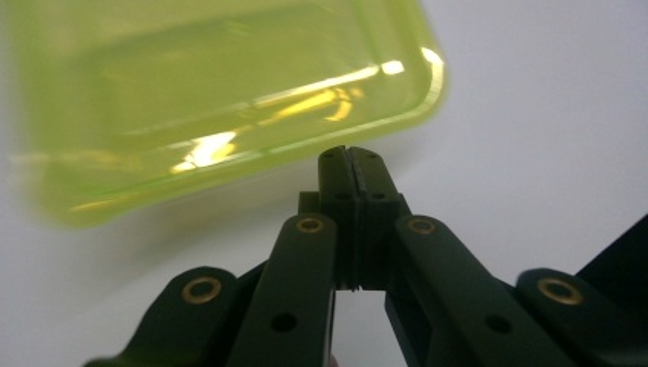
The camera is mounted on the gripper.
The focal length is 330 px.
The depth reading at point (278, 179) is 0.162m.
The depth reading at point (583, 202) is 0.188m.
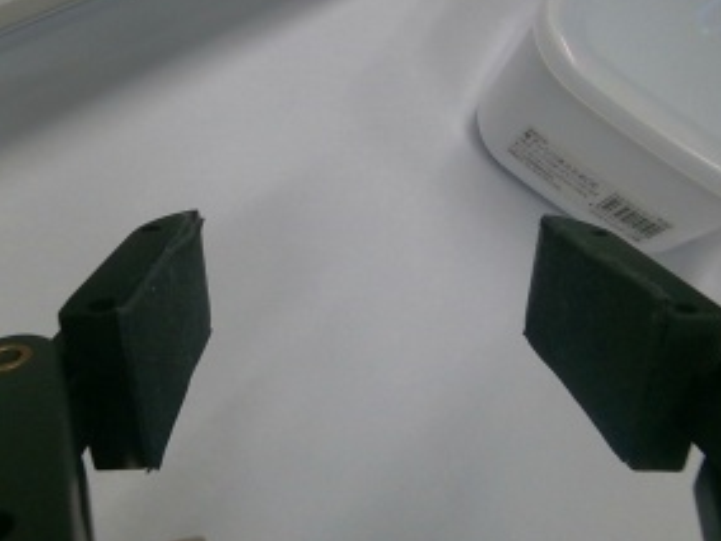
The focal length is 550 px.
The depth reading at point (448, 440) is 0.191m.
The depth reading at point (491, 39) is 0.274m.
